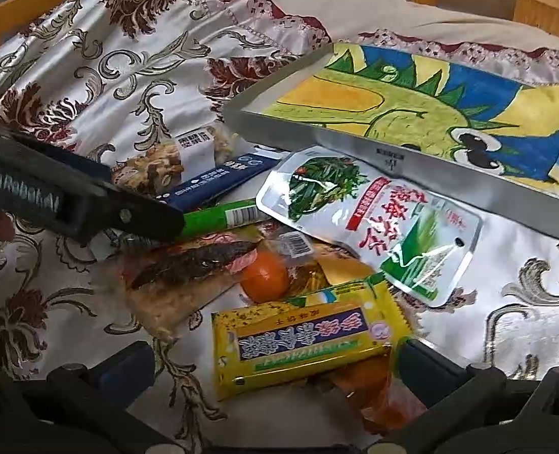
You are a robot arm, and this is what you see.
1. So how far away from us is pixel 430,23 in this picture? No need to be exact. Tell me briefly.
0.52 m.
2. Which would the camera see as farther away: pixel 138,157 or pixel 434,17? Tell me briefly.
Looks like pixel 434,17.
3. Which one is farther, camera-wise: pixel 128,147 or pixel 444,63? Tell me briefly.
It would be pixel 444,63.
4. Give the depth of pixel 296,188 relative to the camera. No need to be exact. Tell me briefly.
Estimated at 0.28 m.
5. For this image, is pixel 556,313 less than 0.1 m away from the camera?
No.
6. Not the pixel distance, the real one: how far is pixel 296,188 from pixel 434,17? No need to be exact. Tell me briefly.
Close to 0.47 m.
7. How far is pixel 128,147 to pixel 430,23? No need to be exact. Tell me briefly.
Estimated: 0.50 m.
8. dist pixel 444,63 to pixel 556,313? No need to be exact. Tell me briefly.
roughly 0.37 m
